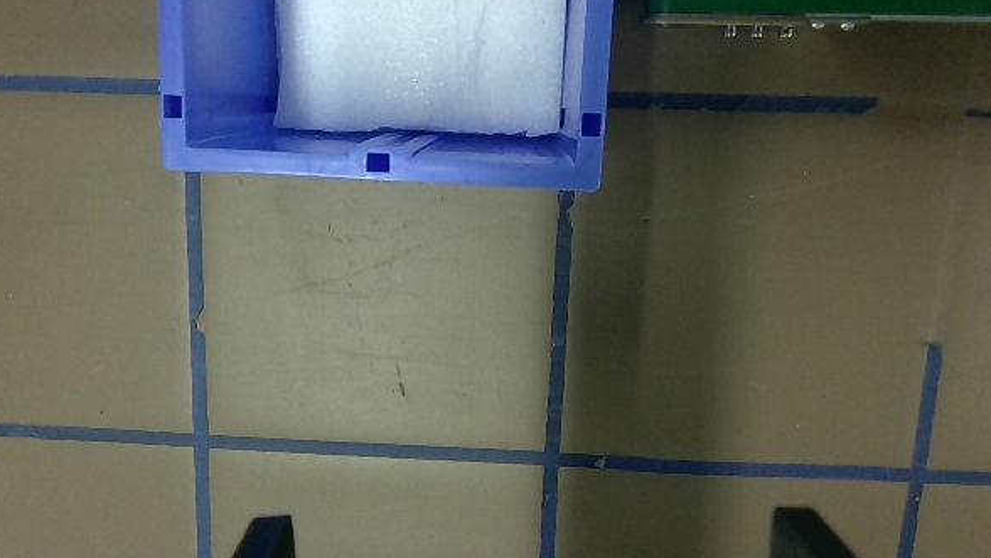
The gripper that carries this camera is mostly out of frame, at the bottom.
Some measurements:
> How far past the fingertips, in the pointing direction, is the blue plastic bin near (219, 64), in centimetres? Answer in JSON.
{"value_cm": 24.2}
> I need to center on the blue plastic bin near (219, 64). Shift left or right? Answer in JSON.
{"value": "left"}
